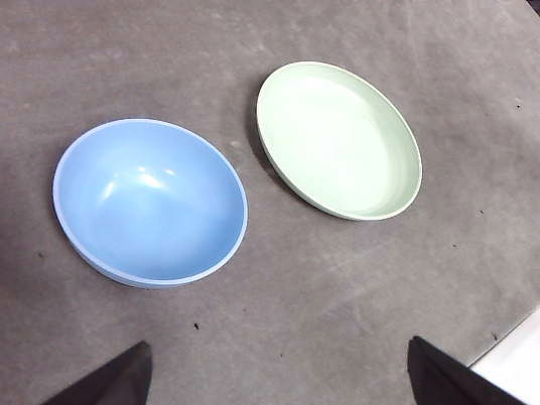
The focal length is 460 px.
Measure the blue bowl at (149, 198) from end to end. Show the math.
Actual span ≈ 13.6 cm
Opposite edges: (54, 203), (246, 203)
Apparent span = 246 − 54 = 192 px
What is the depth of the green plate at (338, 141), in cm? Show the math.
Actual span ≈ 20.0 cm
Opposite edges: (270, 74), (404, 208)
Apparent span = √((404 − 270)² + (208 − 74)²) = 190 px
Distance = focal length × actual span ÷ apparent span = 460 × 20.0 ÷ 190 = 48.4 cm
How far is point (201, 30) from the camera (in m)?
0.50
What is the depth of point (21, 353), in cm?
30.3
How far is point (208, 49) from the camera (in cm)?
49.3
